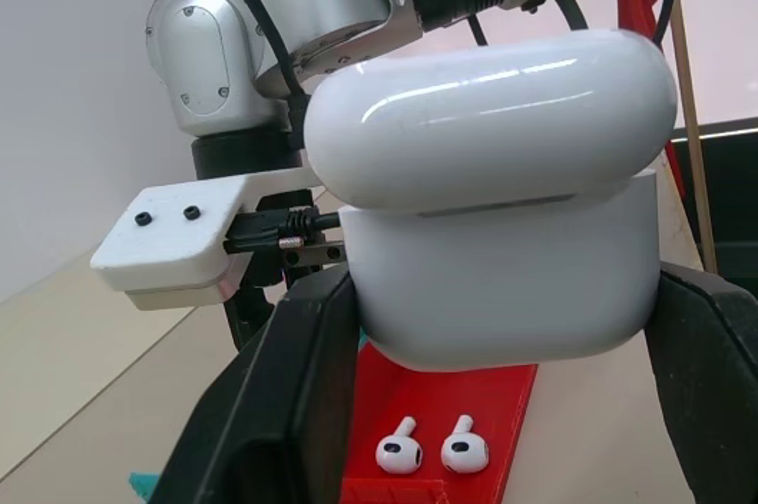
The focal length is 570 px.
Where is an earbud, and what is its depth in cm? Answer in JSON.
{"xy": [466, 456], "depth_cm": 20.9}
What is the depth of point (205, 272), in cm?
17.0
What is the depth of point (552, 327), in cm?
8.8
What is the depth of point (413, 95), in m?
0.07
